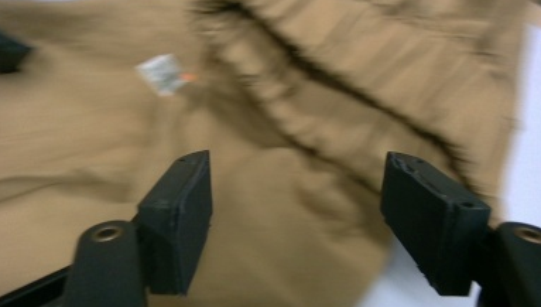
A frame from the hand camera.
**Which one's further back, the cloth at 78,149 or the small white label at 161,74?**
small white label

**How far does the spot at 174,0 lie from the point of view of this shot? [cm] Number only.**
20.0

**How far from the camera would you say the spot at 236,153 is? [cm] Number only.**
15.8

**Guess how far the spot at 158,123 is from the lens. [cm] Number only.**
16.3

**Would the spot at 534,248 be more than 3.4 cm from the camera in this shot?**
yes

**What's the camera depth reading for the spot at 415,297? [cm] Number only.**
14.4

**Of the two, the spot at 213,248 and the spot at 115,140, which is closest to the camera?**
spot at 213,248

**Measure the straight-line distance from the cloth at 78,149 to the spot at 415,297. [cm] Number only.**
17.6

